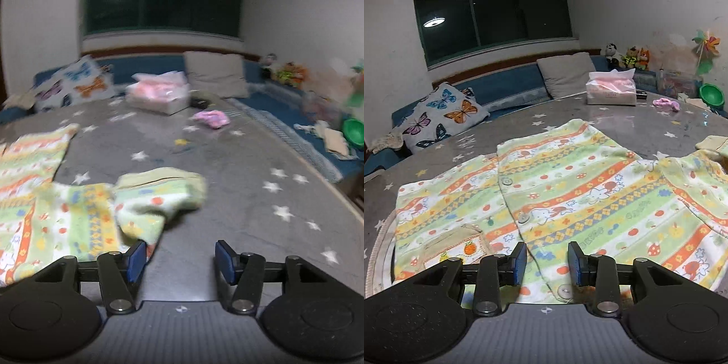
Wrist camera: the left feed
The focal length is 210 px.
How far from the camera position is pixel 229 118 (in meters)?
0.44

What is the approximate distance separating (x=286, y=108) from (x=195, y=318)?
6.483ft

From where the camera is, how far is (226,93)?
179.0 centimetres

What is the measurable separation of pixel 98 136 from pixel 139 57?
162.7cm

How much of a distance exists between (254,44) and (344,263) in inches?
113.67

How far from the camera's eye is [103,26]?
6.049ft

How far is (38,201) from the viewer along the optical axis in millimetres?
190

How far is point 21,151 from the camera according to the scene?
302 mm

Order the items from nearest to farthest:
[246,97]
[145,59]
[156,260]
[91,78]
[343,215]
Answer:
1. [156,260]
2. [343,215]
3. [91,78]
4. [145,59]
5. [246,97]

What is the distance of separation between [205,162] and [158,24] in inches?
105.30

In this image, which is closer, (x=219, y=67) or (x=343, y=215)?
(x=343, y=215)

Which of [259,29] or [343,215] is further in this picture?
[259,29]

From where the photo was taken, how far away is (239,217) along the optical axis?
0.696 ft

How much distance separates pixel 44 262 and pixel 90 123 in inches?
12.77

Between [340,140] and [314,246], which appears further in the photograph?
[340,140]

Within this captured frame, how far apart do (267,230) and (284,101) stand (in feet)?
6.54

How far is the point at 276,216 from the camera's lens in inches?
8.47

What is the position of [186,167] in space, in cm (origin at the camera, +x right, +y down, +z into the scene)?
(0.5, -2.0, 28.1)

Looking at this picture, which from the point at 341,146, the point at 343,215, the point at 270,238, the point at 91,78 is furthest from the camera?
the point at 91,78

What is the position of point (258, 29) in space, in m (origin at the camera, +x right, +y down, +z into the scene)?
(0.977, -1.980, 2.012)

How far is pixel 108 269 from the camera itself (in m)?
0.08

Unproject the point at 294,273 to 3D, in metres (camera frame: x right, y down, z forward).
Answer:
(0.046, 0.036, 0.069)

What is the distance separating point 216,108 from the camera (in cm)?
48.7
